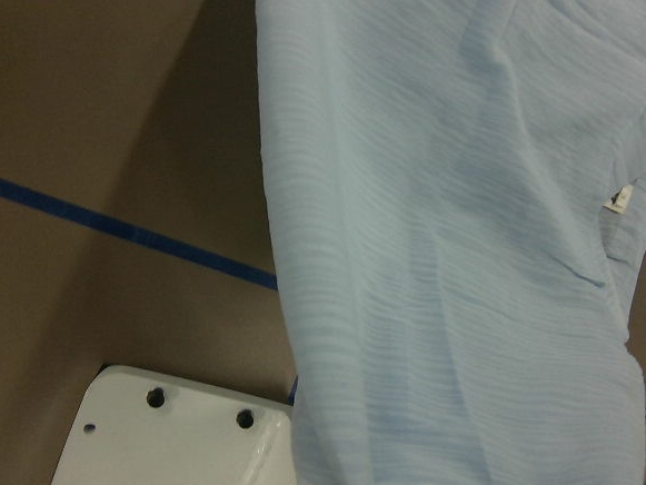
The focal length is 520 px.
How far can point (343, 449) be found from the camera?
159 mm

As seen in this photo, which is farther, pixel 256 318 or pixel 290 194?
pixel 256 318

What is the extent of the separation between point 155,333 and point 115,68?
0.519 feet

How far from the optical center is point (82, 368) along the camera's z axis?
31.4 centimetres

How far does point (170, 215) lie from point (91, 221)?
44 mm

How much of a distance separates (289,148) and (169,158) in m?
0.12

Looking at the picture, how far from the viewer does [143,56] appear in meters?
0.29

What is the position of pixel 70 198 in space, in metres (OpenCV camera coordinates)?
(-0.145, -0.025, 0.296)

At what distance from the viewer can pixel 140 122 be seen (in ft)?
0.99

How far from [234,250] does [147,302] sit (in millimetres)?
61

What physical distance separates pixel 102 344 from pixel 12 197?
0.10m

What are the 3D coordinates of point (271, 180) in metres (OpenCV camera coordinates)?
(-0.021, -0.025, 0.211)

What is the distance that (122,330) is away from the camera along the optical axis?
316 mm

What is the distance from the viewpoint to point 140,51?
29.2cm

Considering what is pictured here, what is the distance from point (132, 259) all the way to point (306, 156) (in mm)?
151

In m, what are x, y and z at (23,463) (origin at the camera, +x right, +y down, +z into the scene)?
(-0.182, 0.134, 0.314)

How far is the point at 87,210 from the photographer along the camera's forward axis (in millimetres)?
300

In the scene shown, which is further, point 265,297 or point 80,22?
point 265,297

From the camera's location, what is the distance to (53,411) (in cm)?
31.4

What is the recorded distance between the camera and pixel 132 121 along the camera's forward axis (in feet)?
0.98

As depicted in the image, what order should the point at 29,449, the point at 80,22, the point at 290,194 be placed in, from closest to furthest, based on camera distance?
the point at 290,194 < the point at 80,22 < the point at 29,449

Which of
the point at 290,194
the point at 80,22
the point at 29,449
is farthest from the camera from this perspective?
the point at 29,449

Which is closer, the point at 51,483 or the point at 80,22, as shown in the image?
the point at 80,22
